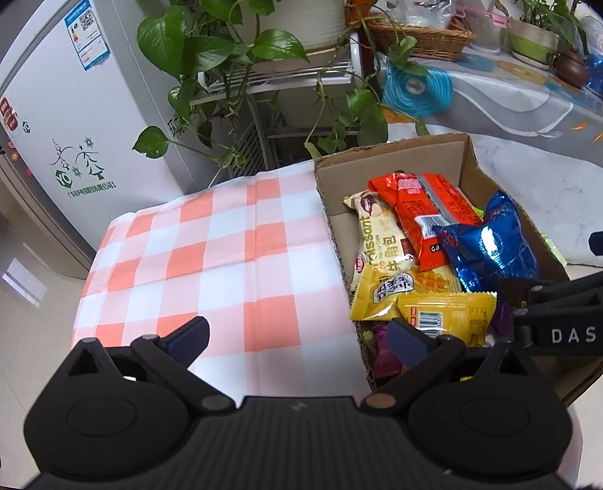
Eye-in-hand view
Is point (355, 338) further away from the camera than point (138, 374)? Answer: Yes
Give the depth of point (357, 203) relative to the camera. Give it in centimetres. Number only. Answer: 27.8
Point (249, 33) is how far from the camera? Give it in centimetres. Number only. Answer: 25.5
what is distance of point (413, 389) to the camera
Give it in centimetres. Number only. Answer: 6.4
